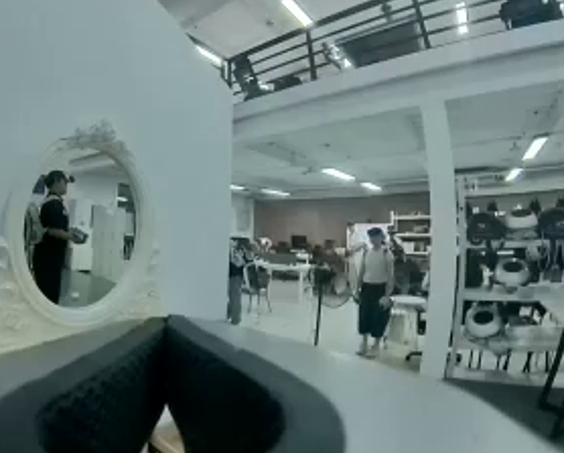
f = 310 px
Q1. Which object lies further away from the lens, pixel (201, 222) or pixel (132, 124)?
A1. pixel (201, 222)

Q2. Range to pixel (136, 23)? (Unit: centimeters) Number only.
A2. 102

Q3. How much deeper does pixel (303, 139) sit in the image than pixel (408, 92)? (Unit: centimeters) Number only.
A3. 155

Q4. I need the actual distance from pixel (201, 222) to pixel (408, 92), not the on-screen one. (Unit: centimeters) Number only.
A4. 240

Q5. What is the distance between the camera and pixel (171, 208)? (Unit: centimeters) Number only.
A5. 124

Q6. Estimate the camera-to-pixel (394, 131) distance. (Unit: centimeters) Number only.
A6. 392

